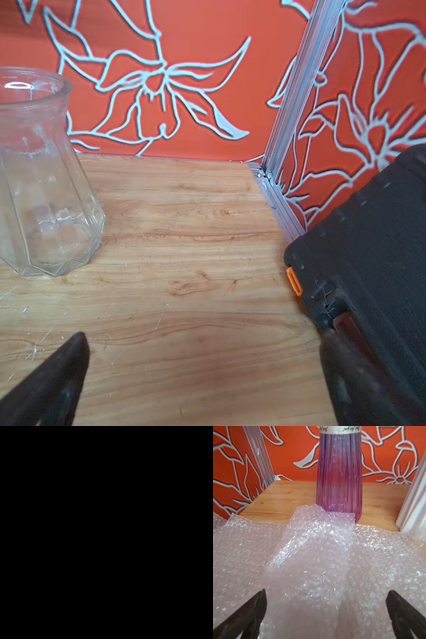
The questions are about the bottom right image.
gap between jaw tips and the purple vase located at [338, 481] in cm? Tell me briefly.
roughly 16.5 centimeters

